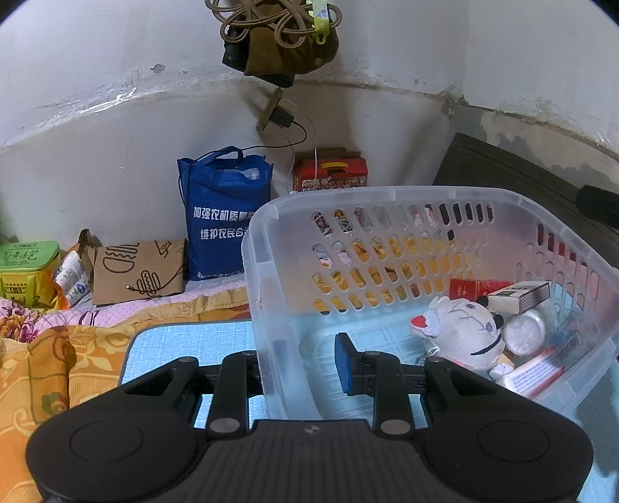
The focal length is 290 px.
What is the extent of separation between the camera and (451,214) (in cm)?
22.8

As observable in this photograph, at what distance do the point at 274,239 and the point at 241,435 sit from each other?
0.465ft

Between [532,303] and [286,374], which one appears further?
[532,303]

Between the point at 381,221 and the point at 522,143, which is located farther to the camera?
the point at 522,143

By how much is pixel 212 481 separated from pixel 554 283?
0.303 m

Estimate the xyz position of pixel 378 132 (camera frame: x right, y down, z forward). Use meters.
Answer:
(0.261, -0.522, 0.943)

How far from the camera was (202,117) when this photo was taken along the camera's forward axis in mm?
684

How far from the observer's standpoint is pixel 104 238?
2.417 feet

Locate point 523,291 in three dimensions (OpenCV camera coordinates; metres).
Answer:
(0.174, 0.013, 0.184)

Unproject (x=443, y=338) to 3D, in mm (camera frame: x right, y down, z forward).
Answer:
(98, 46, 188)

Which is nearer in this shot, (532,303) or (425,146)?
(532,303)

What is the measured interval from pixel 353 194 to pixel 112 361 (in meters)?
0.626

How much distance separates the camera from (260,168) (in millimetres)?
758

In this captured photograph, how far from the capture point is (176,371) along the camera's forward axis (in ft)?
0.259

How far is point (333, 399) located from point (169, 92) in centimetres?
81.3

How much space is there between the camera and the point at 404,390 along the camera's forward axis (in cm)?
7.4

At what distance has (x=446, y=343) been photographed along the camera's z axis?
0.185 meters

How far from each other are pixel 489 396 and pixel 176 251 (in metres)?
0.875

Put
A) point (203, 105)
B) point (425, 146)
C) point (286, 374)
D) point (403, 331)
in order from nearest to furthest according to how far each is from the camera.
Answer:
point (286, 374)
point (403, 331)
point (203, 105)
point (425, 146)

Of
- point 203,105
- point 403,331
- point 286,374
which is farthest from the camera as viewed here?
point 203,105

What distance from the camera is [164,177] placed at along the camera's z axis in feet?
2.399

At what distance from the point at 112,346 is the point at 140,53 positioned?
2.474ft

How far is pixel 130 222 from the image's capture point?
0.754 metres
